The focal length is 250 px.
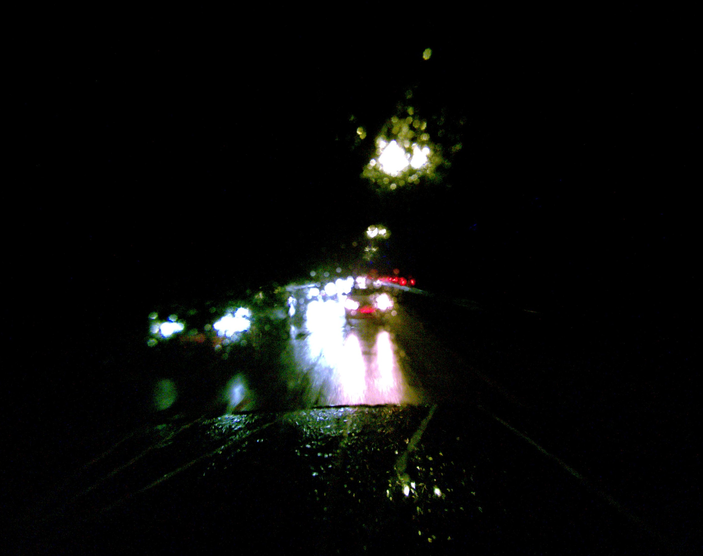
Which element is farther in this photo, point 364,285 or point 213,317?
point 364,285

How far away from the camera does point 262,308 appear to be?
6.44 m

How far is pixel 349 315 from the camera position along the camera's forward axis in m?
8.80

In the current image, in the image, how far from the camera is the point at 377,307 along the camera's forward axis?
8936mm

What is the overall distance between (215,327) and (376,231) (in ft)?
146

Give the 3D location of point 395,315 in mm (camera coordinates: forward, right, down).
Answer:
(10519, 1799, 1464)

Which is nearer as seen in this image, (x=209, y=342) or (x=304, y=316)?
(x=209, y=342)

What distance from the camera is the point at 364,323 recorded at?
886cm

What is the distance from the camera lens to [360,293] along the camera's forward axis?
27.7ft

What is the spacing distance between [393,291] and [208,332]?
19946 millimetres

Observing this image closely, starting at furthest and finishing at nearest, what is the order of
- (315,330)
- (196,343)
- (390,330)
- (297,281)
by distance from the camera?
(297,281), (315,330), (390,330), (196,343)

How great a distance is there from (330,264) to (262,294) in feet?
209

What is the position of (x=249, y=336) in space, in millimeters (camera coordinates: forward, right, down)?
(5612, -2345, 1269)

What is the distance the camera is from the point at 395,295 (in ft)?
64.6

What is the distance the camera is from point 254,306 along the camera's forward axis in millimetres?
6365

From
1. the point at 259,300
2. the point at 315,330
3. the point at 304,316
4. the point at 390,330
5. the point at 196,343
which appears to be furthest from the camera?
the point at 304,316

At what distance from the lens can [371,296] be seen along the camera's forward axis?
8.94 meters

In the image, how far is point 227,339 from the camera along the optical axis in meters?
4.94

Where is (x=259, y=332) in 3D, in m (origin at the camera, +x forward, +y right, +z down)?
(6.03, -2.29, 1.25)

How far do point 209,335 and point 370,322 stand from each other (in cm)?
518

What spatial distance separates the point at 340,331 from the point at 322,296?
1182 centimetres

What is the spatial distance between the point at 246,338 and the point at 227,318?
0.62 meters
